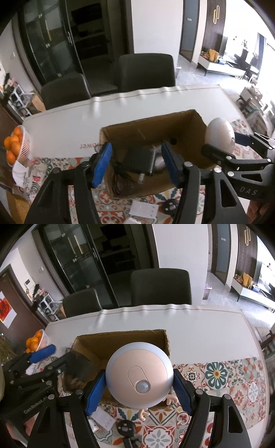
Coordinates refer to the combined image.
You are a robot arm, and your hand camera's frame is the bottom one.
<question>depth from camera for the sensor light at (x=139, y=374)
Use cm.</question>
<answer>About 9.1 centimetres</answer>
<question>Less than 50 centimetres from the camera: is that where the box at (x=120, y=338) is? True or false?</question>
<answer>True</answer>
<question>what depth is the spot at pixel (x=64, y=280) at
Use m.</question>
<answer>About 1.199 metres</answer>
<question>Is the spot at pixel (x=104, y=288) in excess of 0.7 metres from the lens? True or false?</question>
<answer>True</answer>
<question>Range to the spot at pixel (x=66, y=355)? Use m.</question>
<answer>About 0.118 metres</answer>
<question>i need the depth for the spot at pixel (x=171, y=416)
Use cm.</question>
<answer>About 23.7 centimetres</answer>
